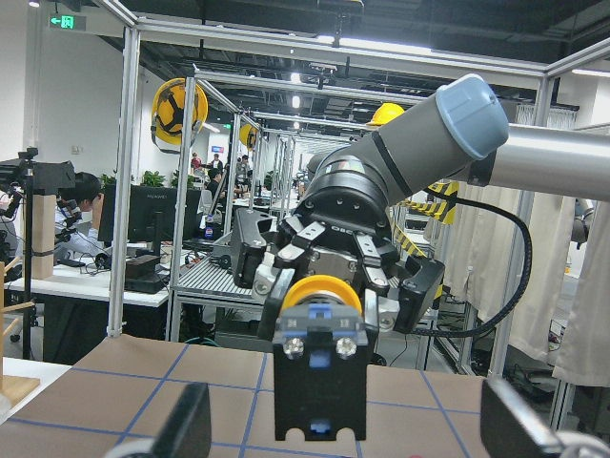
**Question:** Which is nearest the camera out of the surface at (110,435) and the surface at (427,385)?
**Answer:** the surface at (110,435)

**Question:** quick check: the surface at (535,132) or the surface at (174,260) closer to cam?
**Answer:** the surface at (535,132)

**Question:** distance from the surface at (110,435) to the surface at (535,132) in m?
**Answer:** about 0.92m

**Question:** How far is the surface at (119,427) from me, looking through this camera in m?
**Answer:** about 0.91m

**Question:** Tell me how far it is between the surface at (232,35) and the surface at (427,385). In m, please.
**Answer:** about 1.17m

